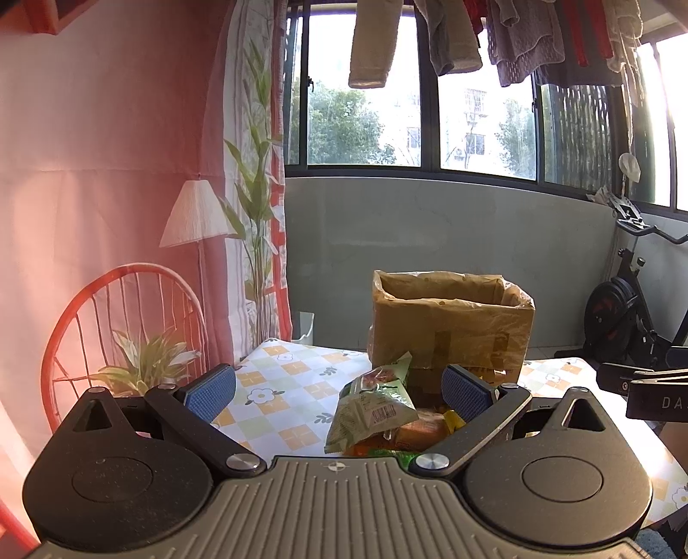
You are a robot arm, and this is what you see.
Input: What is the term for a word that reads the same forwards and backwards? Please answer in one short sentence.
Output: Such a word is called a palindrome.
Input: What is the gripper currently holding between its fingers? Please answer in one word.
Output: Nothing
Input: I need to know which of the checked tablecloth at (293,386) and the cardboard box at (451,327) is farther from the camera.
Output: The checked tablecloth.
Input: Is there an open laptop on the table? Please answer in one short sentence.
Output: No, there is no open laptop on the table.
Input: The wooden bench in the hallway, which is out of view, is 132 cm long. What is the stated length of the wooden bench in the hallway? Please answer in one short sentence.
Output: The wooden bench is 132 cm long.
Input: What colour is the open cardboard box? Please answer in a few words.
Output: Light brown
